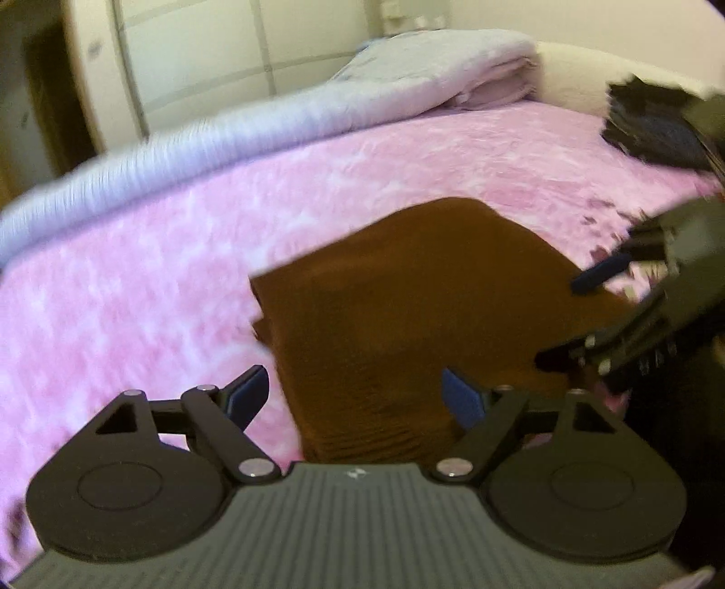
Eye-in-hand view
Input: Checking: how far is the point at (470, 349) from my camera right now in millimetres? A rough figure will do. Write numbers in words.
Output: Two hundred five millimetres.
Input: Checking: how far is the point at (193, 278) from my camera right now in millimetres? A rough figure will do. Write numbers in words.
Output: Three hundred sixty-five millimetres.
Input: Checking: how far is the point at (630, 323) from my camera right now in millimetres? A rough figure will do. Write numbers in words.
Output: One hundred twenty-eight millimetres.
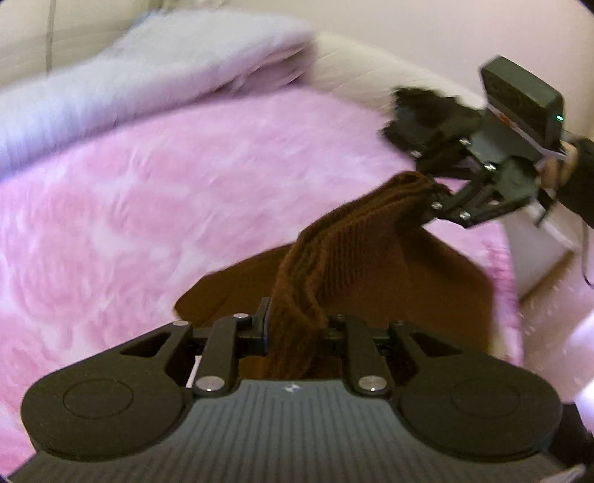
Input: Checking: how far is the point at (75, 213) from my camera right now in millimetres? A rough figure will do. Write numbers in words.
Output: Two hundred sixty-eight millimetres.
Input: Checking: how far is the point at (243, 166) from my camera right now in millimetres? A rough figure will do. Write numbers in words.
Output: Four hundred thirty-one millimetres.
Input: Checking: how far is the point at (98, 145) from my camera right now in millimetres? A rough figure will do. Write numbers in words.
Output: Three hundred eighty-eight millimetres.
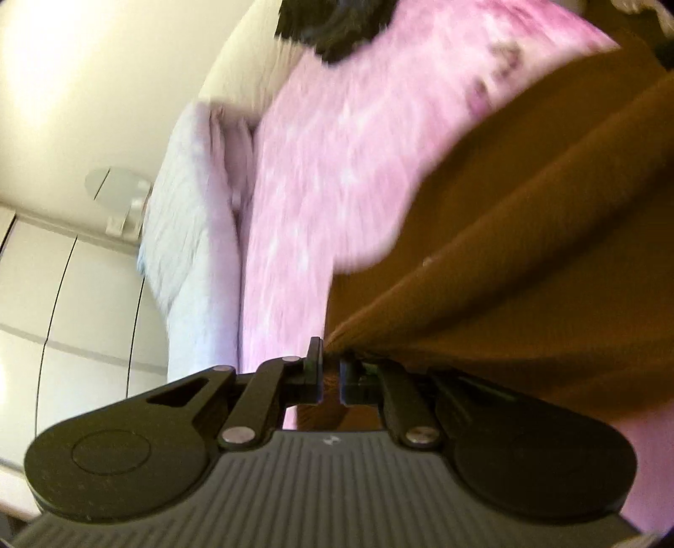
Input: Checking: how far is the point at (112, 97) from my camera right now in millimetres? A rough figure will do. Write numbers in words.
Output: Eight hundred fifty-nine millimetres.
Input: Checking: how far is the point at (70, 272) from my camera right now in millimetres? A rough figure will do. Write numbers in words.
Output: One thousand three hundred thirty-one millimetres.
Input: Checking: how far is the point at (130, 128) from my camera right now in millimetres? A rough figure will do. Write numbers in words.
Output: Nine hundred ninety-eight millimetres.
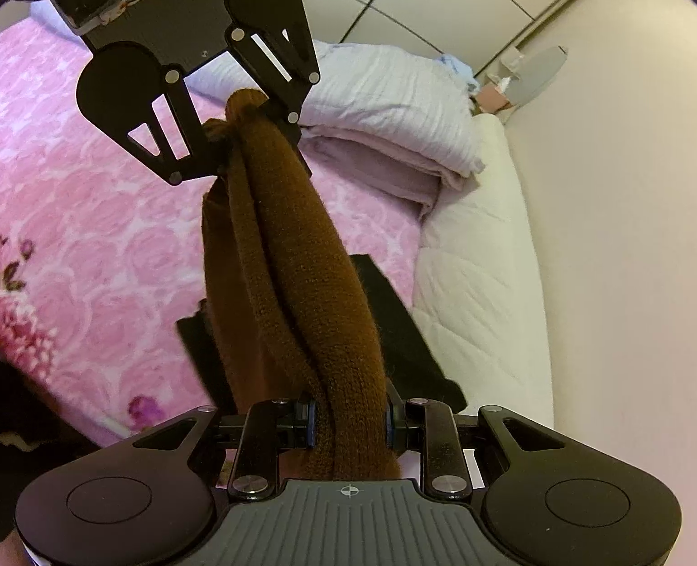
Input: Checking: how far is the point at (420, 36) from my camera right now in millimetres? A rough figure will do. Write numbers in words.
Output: One thousand five hundred fifteen millimetres.
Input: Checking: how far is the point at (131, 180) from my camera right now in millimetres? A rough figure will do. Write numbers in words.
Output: Five hundred ninety-nine millimetres.
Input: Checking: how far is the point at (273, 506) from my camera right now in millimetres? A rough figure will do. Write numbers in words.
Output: Forty-eight millimetres.
